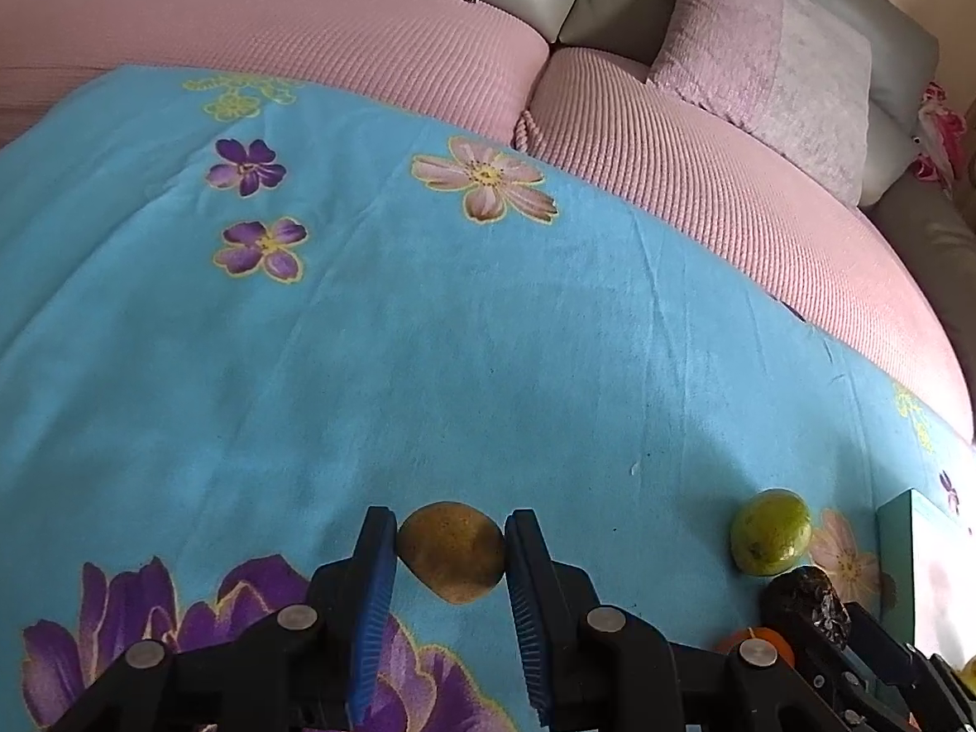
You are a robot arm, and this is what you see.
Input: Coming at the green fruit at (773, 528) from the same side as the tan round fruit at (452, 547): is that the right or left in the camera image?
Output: left
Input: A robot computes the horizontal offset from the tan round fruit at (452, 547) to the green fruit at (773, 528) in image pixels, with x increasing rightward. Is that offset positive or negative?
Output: positive
